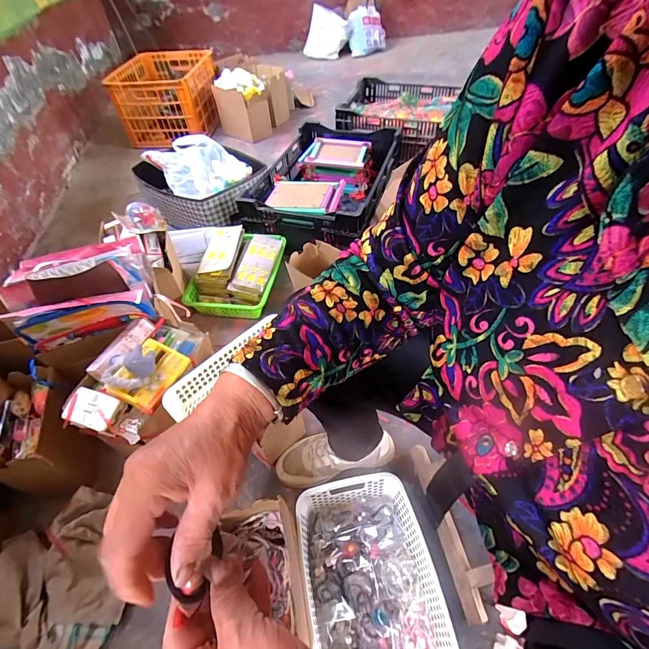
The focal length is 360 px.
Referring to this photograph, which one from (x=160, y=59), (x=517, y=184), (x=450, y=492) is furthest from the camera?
(x=160, y=59)

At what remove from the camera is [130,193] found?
5.510 feet

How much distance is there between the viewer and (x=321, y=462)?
69.3cm

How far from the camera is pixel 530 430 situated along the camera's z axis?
0.728ft

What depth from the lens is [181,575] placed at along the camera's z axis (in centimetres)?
21.5

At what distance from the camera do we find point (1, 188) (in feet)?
4.24

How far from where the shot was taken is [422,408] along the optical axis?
1.396 ft

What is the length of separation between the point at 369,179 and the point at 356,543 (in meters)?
1.27

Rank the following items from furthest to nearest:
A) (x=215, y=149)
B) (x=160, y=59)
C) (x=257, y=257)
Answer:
(x=160, y=59) > (x=215, y=149) > (x=257, y=257)

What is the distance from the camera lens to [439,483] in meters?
0.35

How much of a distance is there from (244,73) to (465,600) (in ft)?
7.05

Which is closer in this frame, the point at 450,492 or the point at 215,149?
the point at 450,492

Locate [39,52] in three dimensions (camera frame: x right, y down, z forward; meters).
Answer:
(-1.459, -1.390, 1.812)

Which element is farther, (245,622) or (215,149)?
(215,149)

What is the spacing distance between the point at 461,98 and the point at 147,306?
0.69m

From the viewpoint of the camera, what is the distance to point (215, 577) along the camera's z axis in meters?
0.23

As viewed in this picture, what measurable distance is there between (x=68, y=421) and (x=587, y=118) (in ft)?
2.48

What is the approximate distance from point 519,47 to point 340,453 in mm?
648

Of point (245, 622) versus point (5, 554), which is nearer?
point (245, 622)

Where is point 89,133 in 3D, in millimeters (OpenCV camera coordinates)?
(-1433, -1161, 2161)

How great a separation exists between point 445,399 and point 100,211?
183.4cm

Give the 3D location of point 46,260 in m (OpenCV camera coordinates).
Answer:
(-0.569, -0.130, 0.725)

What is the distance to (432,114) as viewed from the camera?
57.89 inches
